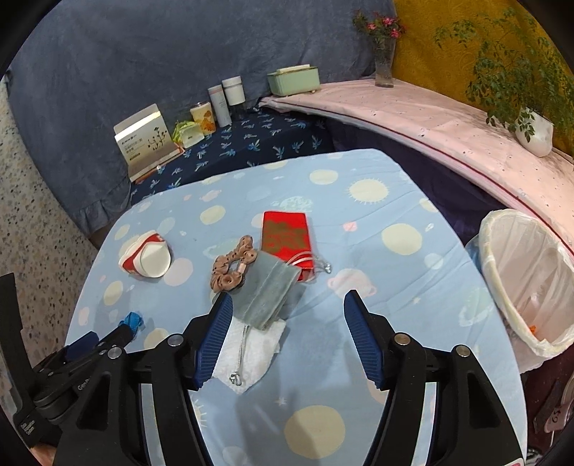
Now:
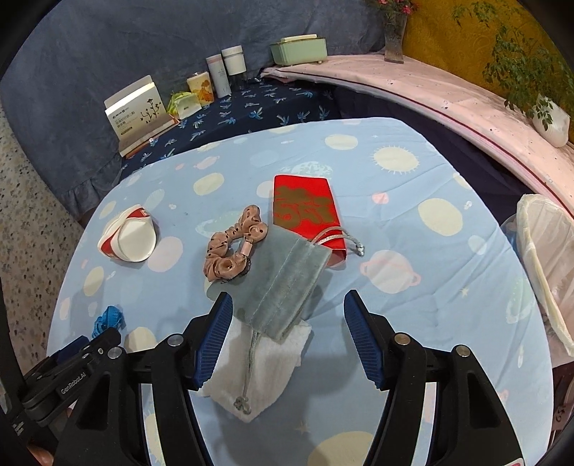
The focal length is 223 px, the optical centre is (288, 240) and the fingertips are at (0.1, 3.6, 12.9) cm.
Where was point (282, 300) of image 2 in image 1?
[264, 303]
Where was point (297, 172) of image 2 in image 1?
[284, 206]
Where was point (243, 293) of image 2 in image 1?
[238, 299]
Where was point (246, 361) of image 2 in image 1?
[239, 347]
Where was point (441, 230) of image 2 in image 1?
[400, 250]
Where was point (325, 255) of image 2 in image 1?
[295, 272]
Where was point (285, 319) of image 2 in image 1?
[266, 316]
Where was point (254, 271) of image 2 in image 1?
[247, 284]
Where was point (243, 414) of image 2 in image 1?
[236, 386]
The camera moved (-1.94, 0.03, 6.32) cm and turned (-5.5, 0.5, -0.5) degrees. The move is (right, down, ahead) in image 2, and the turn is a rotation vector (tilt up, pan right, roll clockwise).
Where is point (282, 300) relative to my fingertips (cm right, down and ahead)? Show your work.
In image 1: (264, 303)
Lens distortion: small
Corrected for the turn = (264, 303) rotated by (5.5, -0.5, 0.5) degrees = (262, 280)
Shift in x = 262 - 282 = -20 px
Pixels from centre = 262 - 288 = -26 px
Depth = (focal length * move right - pixels from centre * move ahead) / shift = (223 * (-1.94) - (-26) * 6.32) / (-20) = (-432.62 - (-164.32)) / (-20) = -268.3 / (-20) = 13.4 cm
Right of the camera = (x - centre x) * depth / focal length = (282 - 288) * 13.4 / 223 = -0.4 cm
Down from the camera = (y - centre y) * depth / focal length = (300 - 240) * 13.4 / 223 = 3.6 cm
Offset = (right, down, depth) - fingertips = (-0.4, 3.6, 13.4) - (0.1, 3.6, 12.9) = (-0.5, 0.0, 0.5) cm
Is that point where the fingertips would close? yes
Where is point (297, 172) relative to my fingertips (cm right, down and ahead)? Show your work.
In image 1: (284, 206)
Lens distortion: small
Corrected for the turn = (284, 206) rotated by (5.5, -0.5, 0.5) degrees = (282, 184)
Shift in x = 282 - 297 = -15 px
Pixels from centre = 282 - 288 = -6 px
Depth = (focal length * move right - pixels from centre * move ahead) / shift = (223 * (-1.94) - (-6) * 6.32) / (-15) = (-432.62 - (-37.92)) / (-15) = -394.7 / (-15) = 26.3 cm
Right of the camera ~ 1.1 cm
Down from the camera ~ -8.4 cm
Offset = (right, down, depth) - fingertips = (1.1, -8.4, 26.3) - (0.1, 3.6, 12.9) = (1.0, -12.0, 13.4) cm
Is that point where the fingertips would close? no
